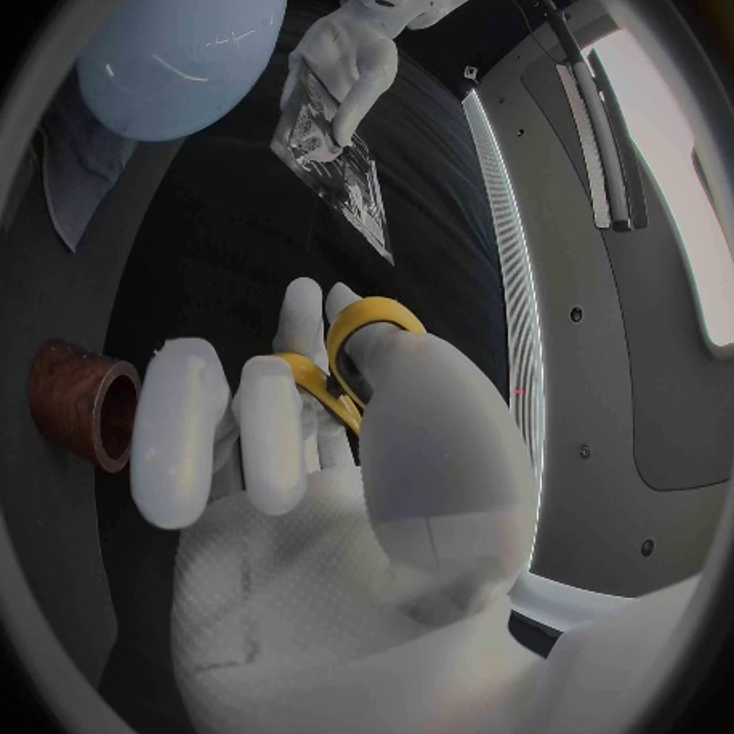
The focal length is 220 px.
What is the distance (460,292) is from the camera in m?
1.05

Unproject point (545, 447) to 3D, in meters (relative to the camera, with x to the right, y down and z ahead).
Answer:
(1.062, 0.383, 0.994)

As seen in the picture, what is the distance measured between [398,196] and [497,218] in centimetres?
97.8

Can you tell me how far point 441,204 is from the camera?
104.9 cm

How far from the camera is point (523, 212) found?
1.15m

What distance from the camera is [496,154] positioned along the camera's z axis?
1.28 meters

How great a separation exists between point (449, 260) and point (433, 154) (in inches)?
25.23

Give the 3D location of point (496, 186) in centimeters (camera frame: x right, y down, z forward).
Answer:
(103.6, -113.9, 131.0)

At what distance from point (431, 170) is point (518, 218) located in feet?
2.34

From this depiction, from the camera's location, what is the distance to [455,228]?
1093 mm

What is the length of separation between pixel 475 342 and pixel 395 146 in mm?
950

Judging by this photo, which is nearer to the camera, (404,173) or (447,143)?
(404,173)

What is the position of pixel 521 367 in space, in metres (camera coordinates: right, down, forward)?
(0.980, 0.005, 1.168)

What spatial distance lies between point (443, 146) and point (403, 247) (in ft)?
3.15

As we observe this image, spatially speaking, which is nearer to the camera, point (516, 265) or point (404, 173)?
point (404, 173)

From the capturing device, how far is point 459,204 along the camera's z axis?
3.759 ft

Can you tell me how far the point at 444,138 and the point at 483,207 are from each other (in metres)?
0.51

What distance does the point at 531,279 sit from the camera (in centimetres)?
113.3

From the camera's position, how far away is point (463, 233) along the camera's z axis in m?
1.13

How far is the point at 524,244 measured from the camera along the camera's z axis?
116.1 centimetres
